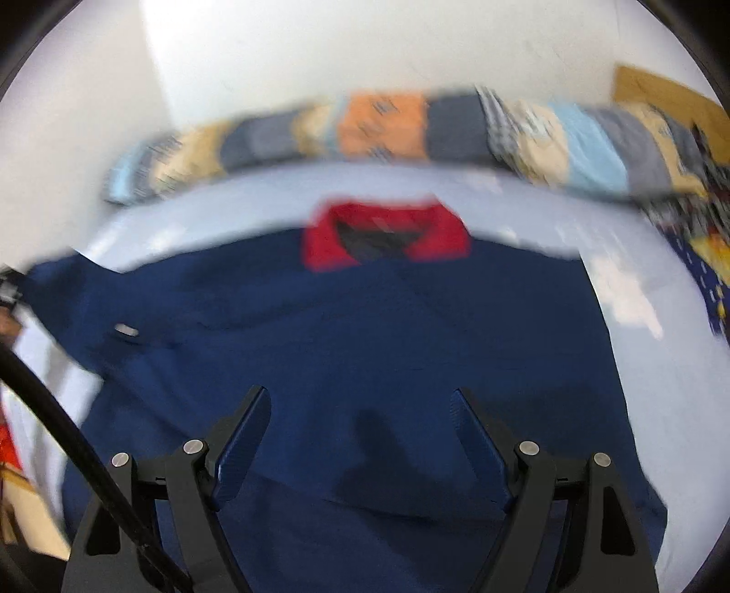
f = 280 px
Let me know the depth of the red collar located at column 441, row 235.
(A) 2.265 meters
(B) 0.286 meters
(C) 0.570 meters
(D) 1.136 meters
(B)

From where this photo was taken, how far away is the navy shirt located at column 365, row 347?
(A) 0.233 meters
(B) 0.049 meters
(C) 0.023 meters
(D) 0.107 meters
(A)

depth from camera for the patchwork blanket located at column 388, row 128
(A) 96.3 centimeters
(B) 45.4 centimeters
(B)

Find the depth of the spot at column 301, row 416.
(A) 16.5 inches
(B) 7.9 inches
(B)

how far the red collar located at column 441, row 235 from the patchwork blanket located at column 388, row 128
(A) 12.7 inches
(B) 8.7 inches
(A)

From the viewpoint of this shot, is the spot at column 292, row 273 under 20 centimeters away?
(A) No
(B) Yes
(A)

